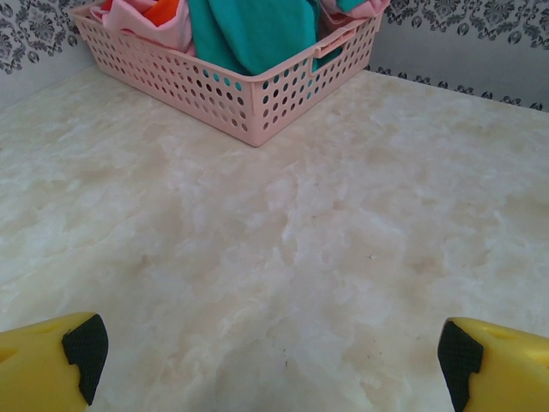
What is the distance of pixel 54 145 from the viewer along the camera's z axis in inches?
14.81

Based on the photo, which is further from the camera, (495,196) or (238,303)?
(495,196)

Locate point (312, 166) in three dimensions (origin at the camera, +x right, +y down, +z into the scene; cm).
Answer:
(4.3, -4.1, 33.1)

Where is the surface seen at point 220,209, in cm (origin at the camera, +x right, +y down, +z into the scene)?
(-4.3, 0.1, 29.9)

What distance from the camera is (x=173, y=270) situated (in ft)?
0.847

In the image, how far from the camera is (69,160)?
0.356 m

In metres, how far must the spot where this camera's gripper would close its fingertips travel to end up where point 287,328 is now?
0.138

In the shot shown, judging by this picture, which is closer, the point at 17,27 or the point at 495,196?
the point at 495,196

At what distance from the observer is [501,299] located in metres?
0.228

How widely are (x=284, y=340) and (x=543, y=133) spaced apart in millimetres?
344

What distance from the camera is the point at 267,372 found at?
0.205 metres

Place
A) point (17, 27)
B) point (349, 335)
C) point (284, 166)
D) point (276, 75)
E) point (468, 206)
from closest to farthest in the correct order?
point (349, 335), point (468, 206), point (276, 75), point (284, 166), point (17, 27)

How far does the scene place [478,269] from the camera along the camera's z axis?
0.802 feet

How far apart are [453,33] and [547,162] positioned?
22.4cm

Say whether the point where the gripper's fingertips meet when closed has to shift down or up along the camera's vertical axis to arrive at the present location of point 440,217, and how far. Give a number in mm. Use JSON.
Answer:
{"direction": "up", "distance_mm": 27}

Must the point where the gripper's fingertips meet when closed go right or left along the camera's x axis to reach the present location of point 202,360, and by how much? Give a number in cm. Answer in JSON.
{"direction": "left", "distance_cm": 4.2}

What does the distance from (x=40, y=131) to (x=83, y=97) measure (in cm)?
7.9

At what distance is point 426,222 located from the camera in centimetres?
27.6

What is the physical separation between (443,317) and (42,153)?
0.414m

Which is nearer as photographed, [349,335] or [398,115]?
[349,335]

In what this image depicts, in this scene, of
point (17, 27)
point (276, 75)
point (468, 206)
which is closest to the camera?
point (468, 206)

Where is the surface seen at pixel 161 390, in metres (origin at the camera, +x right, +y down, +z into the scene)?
(-0.065, 0.109, 0.202)

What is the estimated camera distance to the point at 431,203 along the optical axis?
11.39 inches

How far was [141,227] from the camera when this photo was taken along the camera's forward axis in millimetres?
290

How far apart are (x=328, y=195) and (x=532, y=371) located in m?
0.244

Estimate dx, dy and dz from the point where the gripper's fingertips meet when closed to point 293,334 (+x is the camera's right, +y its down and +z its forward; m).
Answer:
(0.016, 0.048, 0.127)

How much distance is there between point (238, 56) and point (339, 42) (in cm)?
10.6
